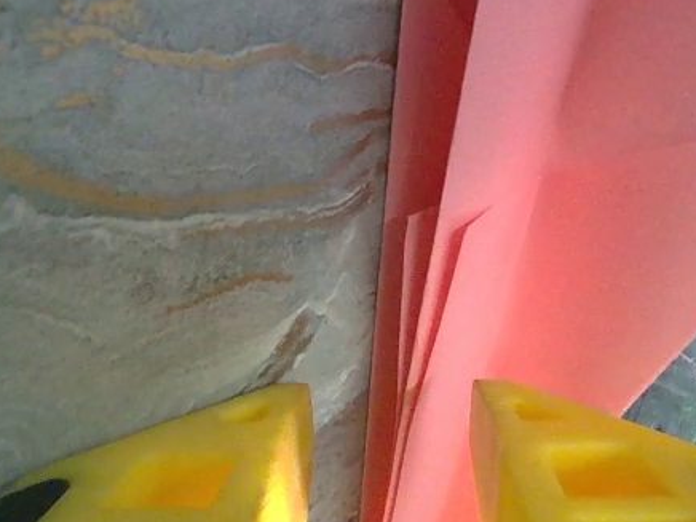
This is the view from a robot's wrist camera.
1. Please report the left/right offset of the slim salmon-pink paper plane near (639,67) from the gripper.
That's 4.3 cm right.
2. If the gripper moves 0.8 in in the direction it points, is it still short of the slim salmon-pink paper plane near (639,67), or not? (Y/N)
Y
